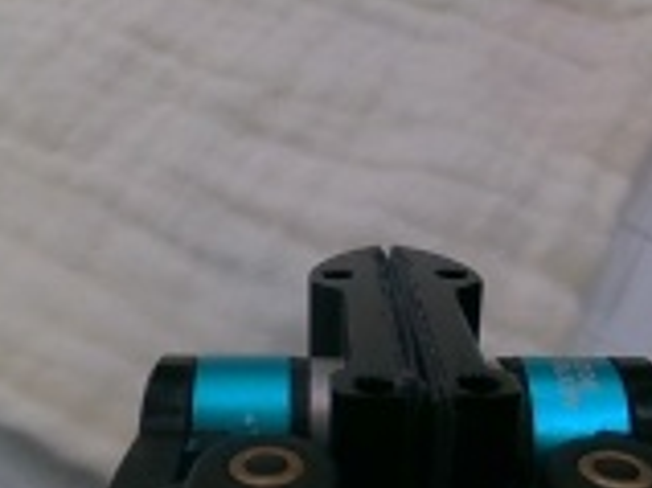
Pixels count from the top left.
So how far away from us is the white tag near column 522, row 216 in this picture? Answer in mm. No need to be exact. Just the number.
no white tag in view
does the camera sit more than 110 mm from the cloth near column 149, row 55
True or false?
true
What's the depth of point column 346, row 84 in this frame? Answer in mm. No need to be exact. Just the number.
148
